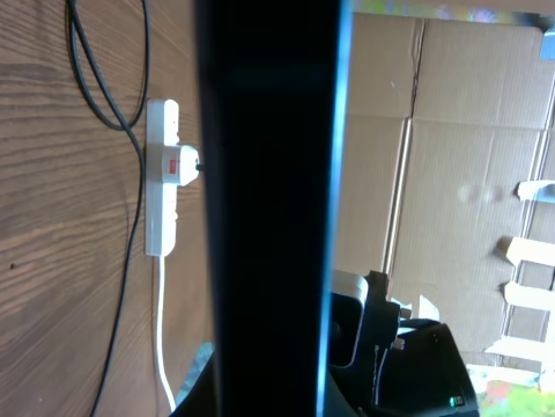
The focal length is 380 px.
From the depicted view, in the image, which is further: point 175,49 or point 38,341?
point 175,49

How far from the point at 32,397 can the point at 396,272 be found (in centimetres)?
80.0

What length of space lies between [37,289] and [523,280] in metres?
1.00

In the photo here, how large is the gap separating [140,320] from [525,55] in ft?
3.00

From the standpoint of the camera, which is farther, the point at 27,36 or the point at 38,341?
the point at 38,341

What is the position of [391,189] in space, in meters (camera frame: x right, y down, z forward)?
(0.266, -0.045, 0.884)

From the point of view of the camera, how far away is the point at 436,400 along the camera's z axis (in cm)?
23.7

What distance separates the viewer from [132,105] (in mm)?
420

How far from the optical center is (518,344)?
943 mm

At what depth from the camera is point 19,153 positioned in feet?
0.83

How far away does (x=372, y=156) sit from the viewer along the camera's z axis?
2.857 ft

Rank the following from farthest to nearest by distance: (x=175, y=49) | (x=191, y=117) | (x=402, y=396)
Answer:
(x=191, y=117), (x=175, y=49), (x=402, y=396)

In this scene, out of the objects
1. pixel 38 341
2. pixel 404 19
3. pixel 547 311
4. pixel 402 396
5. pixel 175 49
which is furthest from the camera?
pixel 547 311

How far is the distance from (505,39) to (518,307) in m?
0.62

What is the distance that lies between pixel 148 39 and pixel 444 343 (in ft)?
1.44

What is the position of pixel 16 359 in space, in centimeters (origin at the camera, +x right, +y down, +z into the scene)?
(-18.8, 10.9, 26.6)

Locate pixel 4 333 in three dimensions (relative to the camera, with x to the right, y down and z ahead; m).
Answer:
(-0.187, 0.085, 0.252)

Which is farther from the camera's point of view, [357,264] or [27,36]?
[357,264]

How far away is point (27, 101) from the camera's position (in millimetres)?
257

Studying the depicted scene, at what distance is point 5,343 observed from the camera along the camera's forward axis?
254 mm

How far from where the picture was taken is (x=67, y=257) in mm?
321

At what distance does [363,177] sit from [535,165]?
0.39 metres

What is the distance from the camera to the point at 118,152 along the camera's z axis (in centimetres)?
39.8
